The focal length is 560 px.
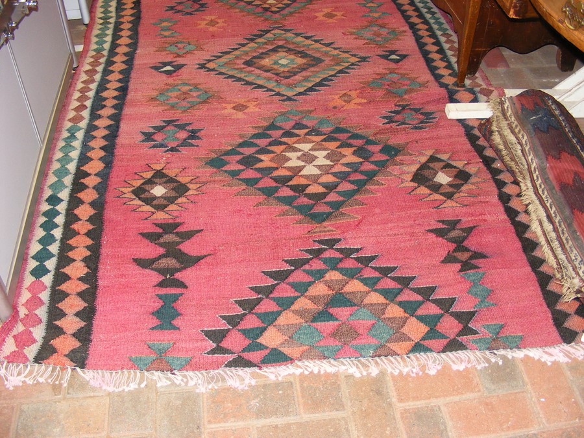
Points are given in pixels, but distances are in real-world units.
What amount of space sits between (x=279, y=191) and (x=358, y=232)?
39 cm

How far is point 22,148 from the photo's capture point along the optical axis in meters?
2.05

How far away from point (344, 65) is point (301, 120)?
0.56 meters

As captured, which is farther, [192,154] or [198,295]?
[192,154]

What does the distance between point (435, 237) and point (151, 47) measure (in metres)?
2.01

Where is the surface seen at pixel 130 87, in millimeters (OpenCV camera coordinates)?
(-824, -670, 2844)

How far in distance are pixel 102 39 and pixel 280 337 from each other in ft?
7.48

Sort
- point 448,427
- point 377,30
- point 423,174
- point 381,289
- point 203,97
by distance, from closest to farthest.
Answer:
point 448,427, point 381,289, point 423,174, point 203,97, point 377,30

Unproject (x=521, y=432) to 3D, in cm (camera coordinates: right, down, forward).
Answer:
(66, 61, 160)

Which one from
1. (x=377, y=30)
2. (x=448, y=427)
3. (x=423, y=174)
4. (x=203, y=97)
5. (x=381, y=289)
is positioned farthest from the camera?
(x=377, y=30)

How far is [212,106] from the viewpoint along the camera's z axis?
2.73 meters

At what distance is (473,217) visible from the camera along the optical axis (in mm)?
2152

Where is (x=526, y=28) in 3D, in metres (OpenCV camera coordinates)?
(1.17, -0.95, 2.77)

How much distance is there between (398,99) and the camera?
275 centimetres

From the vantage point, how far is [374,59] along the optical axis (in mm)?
3037

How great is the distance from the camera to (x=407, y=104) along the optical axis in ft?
8.92

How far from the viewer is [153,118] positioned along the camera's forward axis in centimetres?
265

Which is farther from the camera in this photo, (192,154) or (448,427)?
(192,154)

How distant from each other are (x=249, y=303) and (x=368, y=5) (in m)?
2.45

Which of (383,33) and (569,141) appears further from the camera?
(383,33)

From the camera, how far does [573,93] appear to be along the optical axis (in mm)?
2643

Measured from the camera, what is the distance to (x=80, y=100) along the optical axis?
9.04ft

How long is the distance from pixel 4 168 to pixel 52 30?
1.03 m
